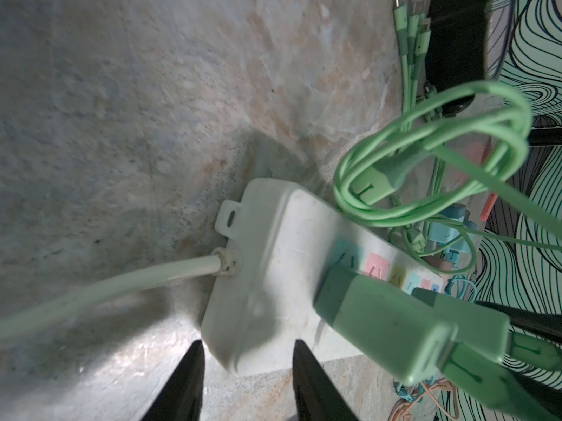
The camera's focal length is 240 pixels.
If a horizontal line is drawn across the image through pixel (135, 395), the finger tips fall above it.
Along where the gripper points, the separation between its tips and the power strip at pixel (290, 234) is 2.2 cm.
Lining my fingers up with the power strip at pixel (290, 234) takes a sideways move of 1.8 cm right.
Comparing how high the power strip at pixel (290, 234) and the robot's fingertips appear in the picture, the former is higher.
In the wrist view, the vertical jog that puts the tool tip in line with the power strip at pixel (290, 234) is 3.8 cm up.
